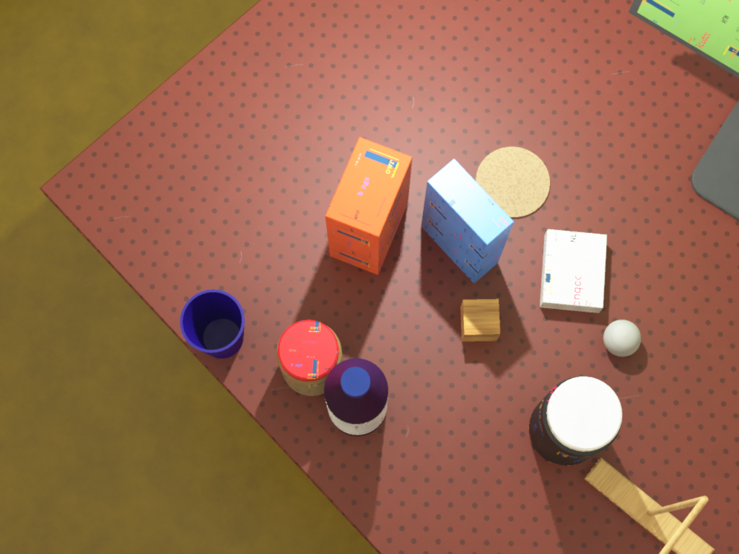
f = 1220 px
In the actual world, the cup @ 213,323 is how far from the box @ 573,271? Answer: 1.4 feet
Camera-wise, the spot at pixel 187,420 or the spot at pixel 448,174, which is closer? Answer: the spot at pixel 448,174
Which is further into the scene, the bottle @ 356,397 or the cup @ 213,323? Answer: the cup
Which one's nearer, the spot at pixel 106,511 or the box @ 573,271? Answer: the box @ 573,271
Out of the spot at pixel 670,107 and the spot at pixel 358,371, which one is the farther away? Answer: the spot at pixel 670,107
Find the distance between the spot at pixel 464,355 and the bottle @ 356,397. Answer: 0.8 feet
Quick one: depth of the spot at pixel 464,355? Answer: 4.7 feet
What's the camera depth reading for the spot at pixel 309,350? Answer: 4.4 feet
